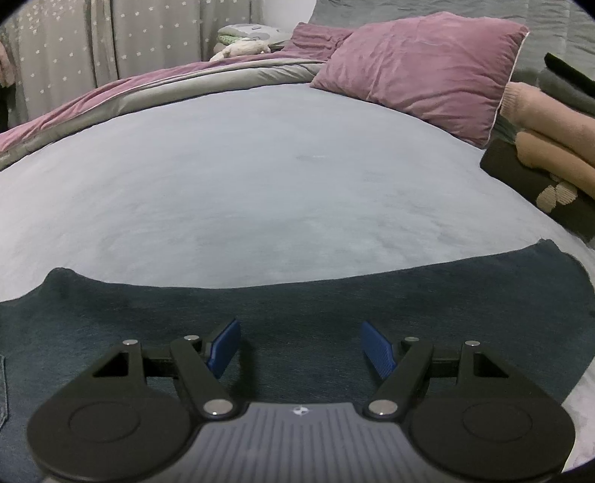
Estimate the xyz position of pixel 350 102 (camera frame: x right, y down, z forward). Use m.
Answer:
(0.141, -0.374, 0.681)

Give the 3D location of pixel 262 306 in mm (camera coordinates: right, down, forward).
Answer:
(-21, 39, 164)

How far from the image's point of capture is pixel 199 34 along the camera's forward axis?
167.9 cm

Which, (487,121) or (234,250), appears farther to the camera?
(487,121)

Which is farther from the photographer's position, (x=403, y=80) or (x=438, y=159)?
(x=403, y=80)

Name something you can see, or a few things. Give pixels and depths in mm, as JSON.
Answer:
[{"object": "pink pillow", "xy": [417, 66], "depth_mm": 543}, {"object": "grey bed cover", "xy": [259, 167], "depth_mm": 362}]

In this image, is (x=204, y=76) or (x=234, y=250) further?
(x=204, y=76)

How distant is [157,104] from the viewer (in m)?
0.739

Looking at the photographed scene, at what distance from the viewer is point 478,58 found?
426mm

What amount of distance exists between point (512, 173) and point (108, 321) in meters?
0.555

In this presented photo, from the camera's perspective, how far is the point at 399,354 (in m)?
0.091

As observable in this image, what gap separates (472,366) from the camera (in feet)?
0.232

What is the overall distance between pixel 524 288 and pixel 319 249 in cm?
18.8

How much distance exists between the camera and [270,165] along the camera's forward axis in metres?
0.368

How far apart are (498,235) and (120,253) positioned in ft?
1.343

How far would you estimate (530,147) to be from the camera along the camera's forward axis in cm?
31.3

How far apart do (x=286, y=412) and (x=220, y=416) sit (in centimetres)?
1.6

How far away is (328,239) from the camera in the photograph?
0.254 metres
